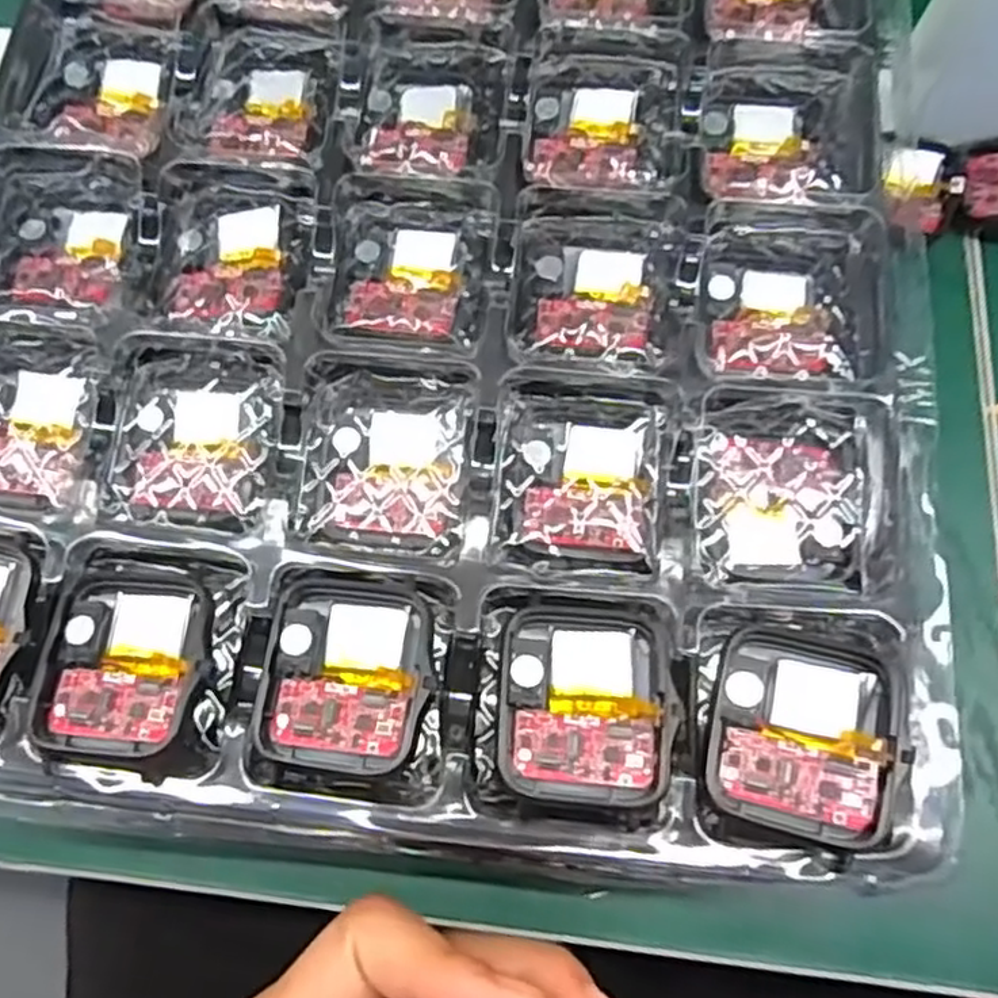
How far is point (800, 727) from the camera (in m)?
0.17
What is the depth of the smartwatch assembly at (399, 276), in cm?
23.3
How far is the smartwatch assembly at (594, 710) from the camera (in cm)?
18.6
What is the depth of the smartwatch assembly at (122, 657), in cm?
19.3
